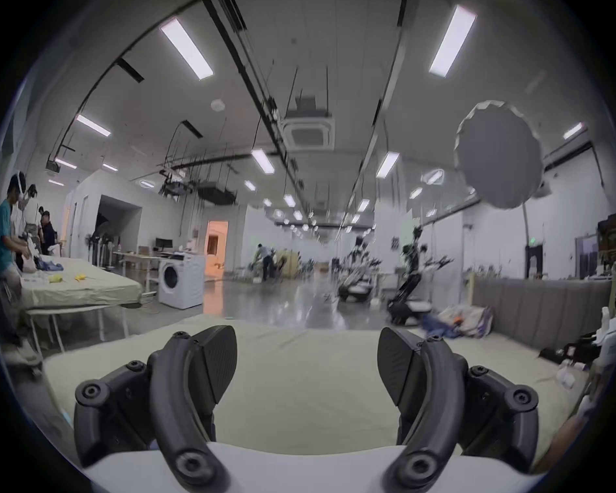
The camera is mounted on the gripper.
(1) Depth reading at the surface at 443,337, in feet? No need to be exact. Format: JSON
Solution: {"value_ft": 3}
(2) Depth reading at the surface at 202,170, in feet? No need to be exact. Format: JSON
Solution: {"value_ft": 22}
(3) How long would a straight line from the surface at 287,337 to the surface at 413,173 be, in feet? No need to be exact. Format: JSON
Solution: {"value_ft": 26}
